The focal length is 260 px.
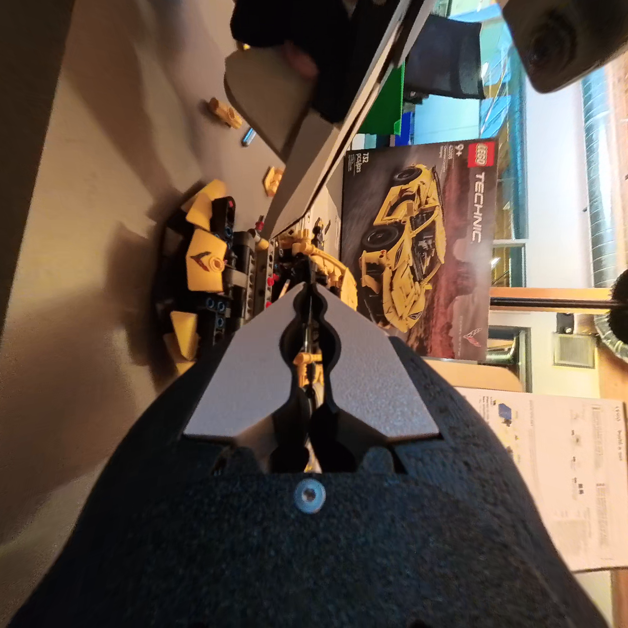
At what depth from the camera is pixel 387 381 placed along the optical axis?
0.257 ft

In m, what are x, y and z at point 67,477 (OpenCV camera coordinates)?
(-0.088, 0.058, 0.094)

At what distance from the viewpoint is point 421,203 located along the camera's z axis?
0.47m

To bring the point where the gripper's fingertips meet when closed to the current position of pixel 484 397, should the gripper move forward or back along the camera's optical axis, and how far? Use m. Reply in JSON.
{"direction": "forward", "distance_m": 0.304}

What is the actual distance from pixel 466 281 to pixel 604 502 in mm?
464

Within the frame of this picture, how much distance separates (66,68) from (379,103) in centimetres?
43.6

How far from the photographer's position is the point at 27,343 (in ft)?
0.27

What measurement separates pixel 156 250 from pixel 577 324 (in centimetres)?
423.8

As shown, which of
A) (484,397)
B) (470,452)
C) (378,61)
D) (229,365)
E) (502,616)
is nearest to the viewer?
(502,616)

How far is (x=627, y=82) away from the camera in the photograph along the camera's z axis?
9.025 feet

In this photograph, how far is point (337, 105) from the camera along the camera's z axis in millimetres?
105

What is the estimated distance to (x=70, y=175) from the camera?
3.59 inches

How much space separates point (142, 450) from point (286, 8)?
0.15m

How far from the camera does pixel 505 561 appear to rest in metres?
0.04

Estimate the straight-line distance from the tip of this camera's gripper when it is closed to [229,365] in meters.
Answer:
0.08

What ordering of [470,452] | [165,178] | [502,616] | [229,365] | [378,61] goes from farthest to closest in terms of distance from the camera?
[165,178] → [378,61] → [229,365] → [470,452] → [502,616]

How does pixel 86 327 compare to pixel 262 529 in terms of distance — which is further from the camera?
pixel 86 327

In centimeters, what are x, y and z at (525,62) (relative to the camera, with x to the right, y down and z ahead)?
(10.7, -12.7, 13.3)

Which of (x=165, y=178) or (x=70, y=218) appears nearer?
(x=70, y=218)

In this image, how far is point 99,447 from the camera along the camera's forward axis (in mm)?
104

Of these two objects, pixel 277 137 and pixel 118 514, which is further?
pixel 277 137

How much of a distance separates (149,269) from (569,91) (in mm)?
5521

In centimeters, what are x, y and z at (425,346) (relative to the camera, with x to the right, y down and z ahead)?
(20.1, 6.0, 47.8)

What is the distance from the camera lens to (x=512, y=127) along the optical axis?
3.96 meters

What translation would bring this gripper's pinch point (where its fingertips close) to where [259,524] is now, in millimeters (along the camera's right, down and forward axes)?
(-9, 52, -106)

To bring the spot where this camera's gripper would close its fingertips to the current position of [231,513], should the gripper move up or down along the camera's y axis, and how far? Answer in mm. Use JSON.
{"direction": "down", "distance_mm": 51}

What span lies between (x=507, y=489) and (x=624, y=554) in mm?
752
